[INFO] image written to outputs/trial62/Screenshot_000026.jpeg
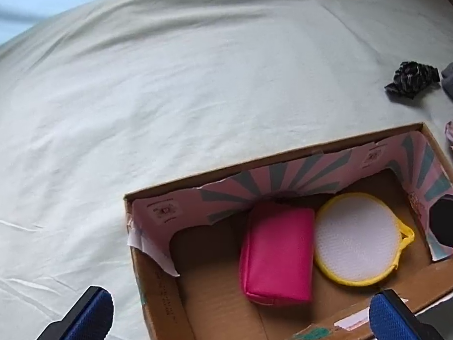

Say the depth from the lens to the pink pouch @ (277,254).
About 28.2 centimeters.
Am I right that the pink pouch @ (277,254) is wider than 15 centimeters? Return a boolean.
False
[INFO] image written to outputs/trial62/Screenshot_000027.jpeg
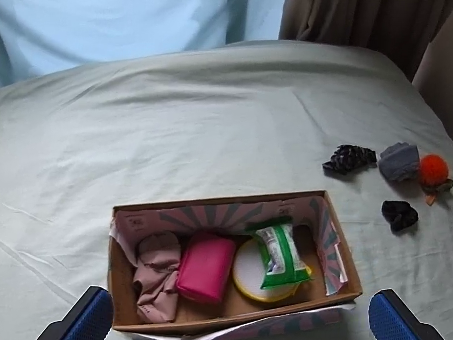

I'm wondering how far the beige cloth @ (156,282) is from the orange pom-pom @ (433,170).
About 55.3 centimeters.
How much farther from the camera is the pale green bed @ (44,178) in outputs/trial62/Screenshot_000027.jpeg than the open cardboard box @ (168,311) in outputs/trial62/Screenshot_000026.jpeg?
27.1 centimeters.
